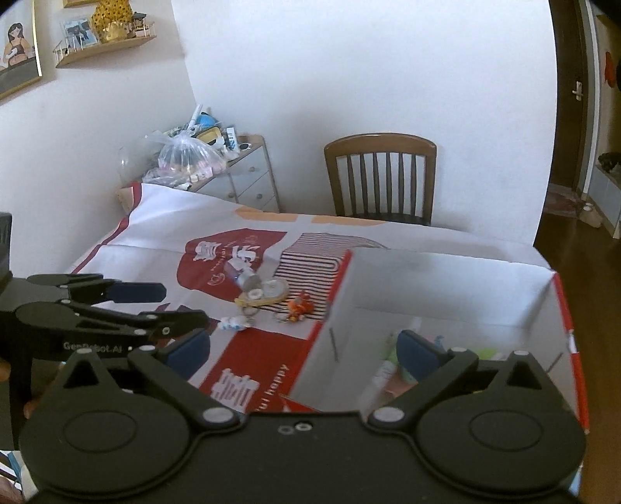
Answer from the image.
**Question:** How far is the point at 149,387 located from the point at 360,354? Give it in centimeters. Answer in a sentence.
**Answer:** A straight line from the point at 149,387 to the point at 360,354 would be 32.1 cm long.

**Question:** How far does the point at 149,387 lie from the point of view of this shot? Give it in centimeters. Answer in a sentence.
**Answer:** Along the camera's viewing axis, the point at 149,387 is 6.8 cm out.

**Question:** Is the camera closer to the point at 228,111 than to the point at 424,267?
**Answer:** No.

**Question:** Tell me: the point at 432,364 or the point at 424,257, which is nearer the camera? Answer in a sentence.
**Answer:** Between the point at 432,364 and the point at 424,257, the one that comes first in depth is the point at 432,364.

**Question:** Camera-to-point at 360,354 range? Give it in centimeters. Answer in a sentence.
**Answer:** The point at 360,354 has a depth from the camera of 35.7 cm.

